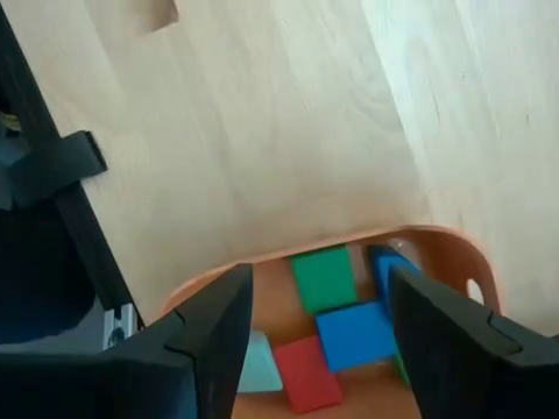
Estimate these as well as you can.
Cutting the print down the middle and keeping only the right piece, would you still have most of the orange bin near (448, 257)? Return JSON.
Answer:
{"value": "yes"}
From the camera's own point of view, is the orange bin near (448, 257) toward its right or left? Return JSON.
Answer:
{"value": "right"}
